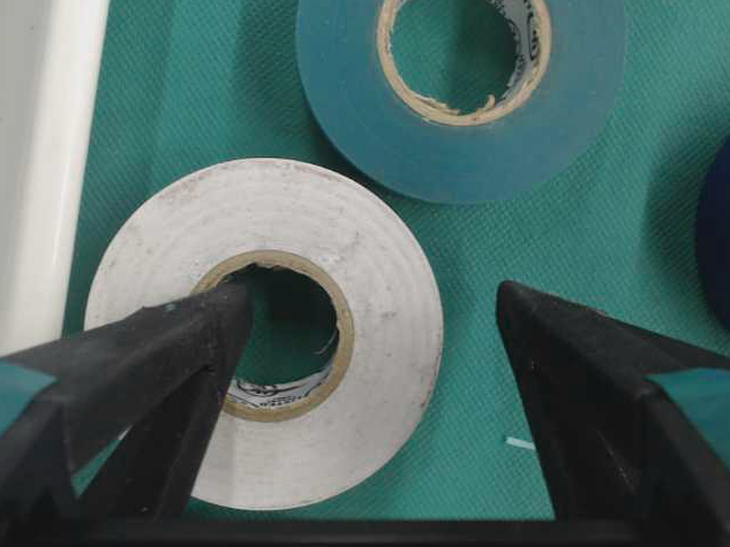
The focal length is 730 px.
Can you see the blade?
no
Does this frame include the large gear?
no
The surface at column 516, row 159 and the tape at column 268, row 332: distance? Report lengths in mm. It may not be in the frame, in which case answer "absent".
70
